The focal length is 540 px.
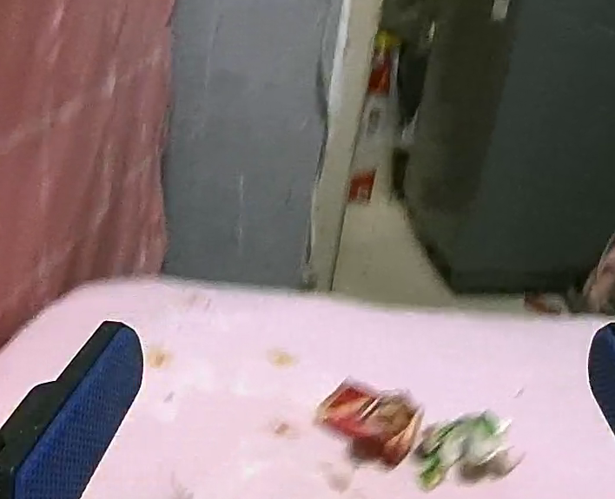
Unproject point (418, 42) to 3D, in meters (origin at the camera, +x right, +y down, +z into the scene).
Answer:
(0.338, -0.637, 1.531)

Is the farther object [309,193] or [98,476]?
[309,193]

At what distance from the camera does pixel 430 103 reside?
142.3 centimetres

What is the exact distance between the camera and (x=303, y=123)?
67.6cm

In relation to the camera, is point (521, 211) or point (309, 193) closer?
point (309, 193)

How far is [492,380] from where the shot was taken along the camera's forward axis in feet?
0.982

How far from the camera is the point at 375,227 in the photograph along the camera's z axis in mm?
1555

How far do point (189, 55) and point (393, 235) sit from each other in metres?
1.013

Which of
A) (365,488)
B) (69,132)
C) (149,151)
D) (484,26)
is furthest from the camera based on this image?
(484,26)

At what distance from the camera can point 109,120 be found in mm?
409

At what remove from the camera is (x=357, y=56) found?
2.092 ft

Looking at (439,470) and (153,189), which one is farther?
(153,189)

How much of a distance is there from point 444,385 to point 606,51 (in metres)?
1.014

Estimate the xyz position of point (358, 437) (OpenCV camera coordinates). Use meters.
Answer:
(0.023, 0.092, 0.248)

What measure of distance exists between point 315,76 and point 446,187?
74.8 centimetres

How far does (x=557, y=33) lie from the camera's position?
37.09 inches

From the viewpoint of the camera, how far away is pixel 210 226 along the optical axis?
742 mm

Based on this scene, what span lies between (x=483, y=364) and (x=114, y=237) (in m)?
0.339

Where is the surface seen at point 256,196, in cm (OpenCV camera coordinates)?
(-6.9, -7.1, 72.2)

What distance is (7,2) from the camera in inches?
8.35

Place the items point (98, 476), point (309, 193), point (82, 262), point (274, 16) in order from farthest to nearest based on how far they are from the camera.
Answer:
point (309, 193)
point (274, 16)
point (82, 262)
point (98, 476)

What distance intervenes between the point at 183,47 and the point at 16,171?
0.399 m

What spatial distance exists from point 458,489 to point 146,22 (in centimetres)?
44.5
